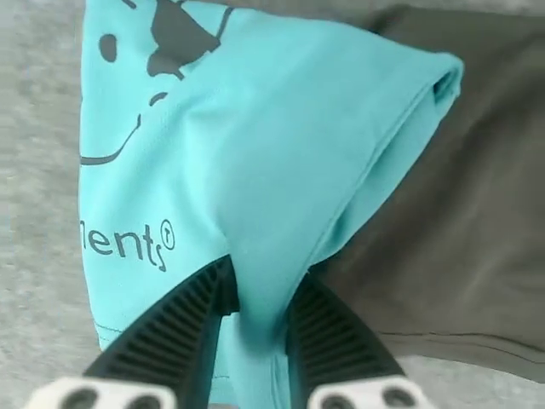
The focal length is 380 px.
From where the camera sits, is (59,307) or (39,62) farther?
(59,307)

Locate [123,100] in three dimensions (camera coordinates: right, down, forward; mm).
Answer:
(-68, -45, 167)

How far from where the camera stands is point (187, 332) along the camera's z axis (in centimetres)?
9.4

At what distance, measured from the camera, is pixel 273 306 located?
0.391 ft

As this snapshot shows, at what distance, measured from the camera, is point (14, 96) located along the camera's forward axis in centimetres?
18.5

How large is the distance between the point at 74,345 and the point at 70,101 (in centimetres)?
13.5

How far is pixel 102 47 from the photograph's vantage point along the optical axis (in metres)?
0.16

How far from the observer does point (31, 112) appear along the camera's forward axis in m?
0.19

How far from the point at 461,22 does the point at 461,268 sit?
0.385ft

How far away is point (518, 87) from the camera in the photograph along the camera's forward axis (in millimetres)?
179

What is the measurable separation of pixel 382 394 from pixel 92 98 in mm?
161

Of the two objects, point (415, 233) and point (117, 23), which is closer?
point (117, 23)

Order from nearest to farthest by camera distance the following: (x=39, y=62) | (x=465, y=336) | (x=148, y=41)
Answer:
(x=148, y=41) → (x=39, y=62) → (x=465, y=336)

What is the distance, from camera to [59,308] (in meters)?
0.21

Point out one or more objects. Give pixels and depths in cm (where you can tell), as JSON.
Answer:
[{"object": "folded teal shirt", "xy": [238, 154]}, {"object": "dark olive shirt", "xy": [444, 213], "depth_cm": 19.1}]

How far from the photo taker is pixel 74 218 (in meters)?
0.20

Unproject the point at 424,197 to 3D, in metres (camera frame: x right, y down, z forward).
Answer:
(0.071, -0.004, 0.190)

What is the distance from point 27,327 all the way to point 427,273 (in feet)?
0.72
